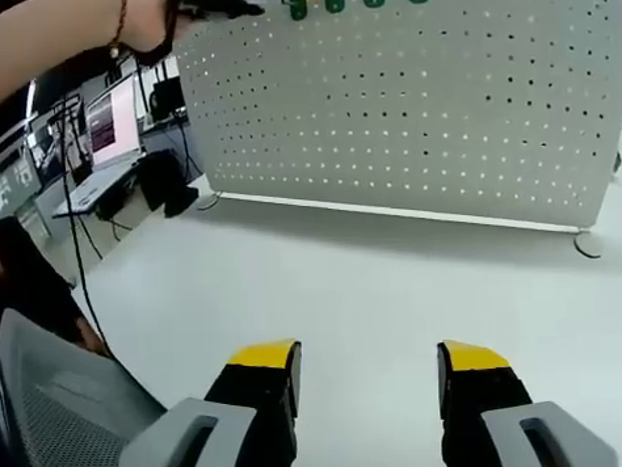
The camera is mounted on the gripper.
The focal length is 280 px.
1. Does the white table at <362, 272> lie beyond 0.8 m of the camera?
no
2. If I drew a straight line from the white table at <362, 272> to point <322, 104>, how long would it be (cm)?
As the crow flies, the white table at <362, 272> to point <322, 104> is 22.8 cm.
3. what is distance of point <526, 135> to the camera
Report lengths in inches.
The estimated depth of point <526, 135> from the camera is 9.4 in.
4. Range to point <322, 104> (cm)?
In camera coordinates, point <322, 104> has a depth of 34.9 cm.
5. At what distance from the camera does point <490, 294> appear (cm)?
Seen from the camera, point <490, 294> lies at a depth of 24.6 cm.
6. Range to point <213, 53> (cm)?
Relative to the camera, point <213, 53> sits at a depth of 37.6 cm.
